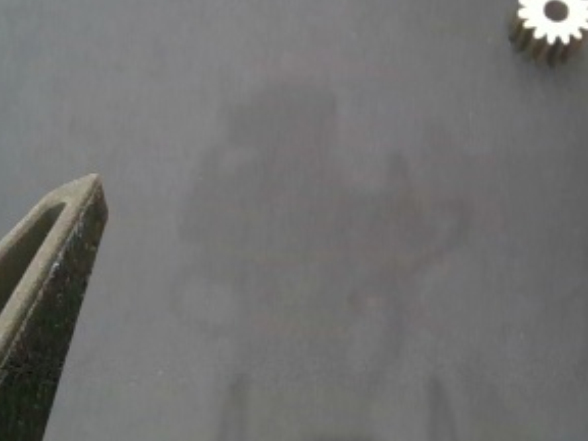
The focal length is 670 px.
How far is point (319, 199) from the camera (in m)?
0.377
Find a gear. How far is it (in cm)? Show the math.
Pixel: (556, 15)
Edge pixels: (519, 2), (582, 37)
Size in pixels = √((582 − 519)² + (37 − 2)²) = 72 px
Actual size ≈ 4.0 cm
Distance = focal length × actual size / size in pixels = 670 × 4.0 / 72 = 37.2 cm
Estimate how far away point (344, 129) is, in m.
0.388
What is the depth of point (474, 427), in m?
0.342
